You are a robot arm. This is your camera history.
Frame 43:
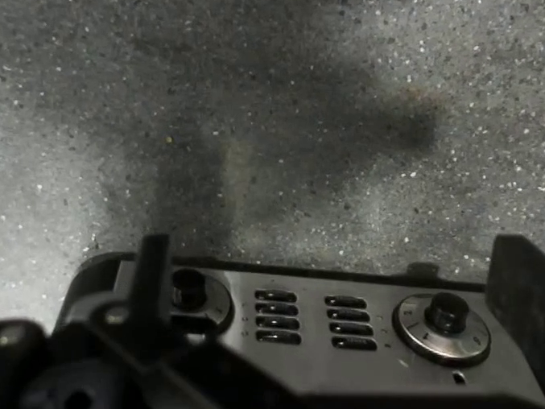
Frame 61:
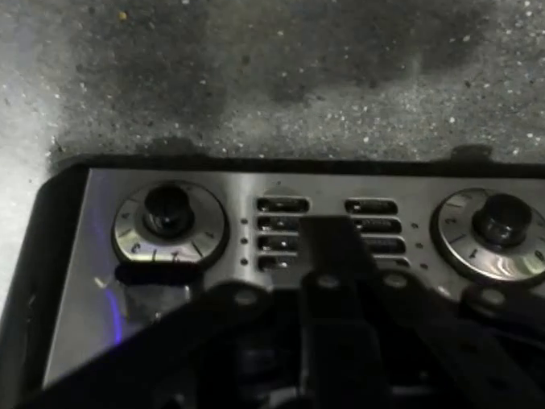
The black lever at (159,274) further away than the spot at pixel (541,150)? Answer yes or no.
no
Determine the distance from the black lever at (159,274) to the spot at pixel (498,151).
around 7.0 in
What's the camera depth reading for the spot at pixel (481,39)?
around 9.6 in
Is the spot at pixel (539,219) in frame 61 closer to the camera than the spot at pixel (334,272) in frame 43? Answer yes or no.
yes
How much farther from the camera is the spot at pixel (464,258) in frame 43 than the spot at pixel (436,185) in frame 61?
3.4 in
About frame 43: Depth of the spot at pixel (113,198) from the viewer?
around 13.2 in
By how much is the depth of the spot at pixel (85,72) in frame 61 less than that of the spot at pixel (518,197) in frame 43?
4.1 in
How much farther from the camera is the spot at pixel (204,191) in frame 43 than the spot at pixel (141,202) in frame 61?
3.2 in
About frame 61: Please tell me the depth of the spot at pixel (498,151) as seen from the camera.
around 11.8 in
